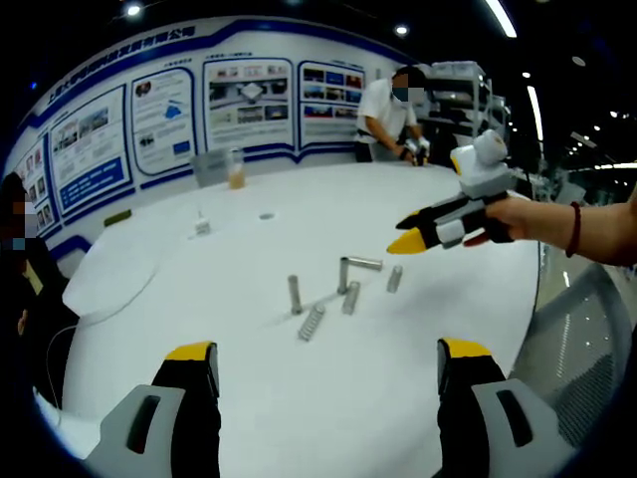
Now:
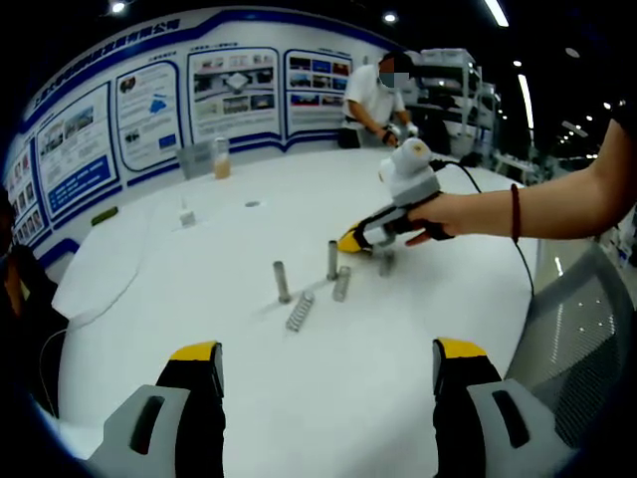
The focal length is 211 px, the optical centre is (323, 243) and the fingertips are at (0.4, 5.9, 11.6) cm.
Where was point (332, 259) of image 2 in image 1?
[343, 274]
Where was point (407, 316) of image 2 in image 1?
[414, 329]
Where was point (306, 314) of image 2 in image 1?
[317, 325]
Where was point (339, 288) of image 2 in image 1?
[349, 301]
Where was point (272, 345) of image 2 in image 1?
[281, 353]
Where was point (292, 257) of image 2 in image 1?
[305, 271]
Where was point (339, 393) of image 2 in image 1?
[345, 399]
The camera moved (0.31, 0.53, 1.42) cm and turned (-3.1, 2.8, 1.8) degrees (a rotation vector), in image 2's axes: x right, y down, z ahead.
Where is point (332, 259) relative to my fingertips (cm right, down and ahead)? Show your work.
Match in image 1: (343, 274)
Lens distortion: small
Without the rotation = (343, 274) rotated by (3.1, -2.8, -1.8) degrees = (333, 262)
Shift in y = 262 - 259 = 3 px, too small to triangulate
Estimated depth ≈ 26.8 cm
Right of the camera = (x - centre x) * depth / focal length = (332 - 323) * 26.8 / 211 = 1.1 cm
Down from the camera = (y - centre y) * depth / focal length = (259 - 243) * 26.8 / 211 = 2.0 cm
Offset = (right, down, depth) - fingertips = (1.1, 2.0, 26.8) - (0.4, 5.9, 11.6) = (0.7, -3.9, 15.2) cm
Between the fingers? no
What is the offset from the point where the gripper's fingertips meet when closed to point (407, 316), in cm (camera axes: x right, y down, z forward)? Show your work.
Match in image 1: (414, 329)
Lens distortion: too large to triangulate
Estimated depth ≈ 22.8 cm
Right of the camera ≈ 10.0 cm
Down from the camera ≈ 8.6 cm
Offset = (right, down, depth) - fingertips = (10.0, 8.6, 22.8) - (0.4, 5.9, 11.6) = (9.6, 2.7, 11.2) cm
Between the fingers? no
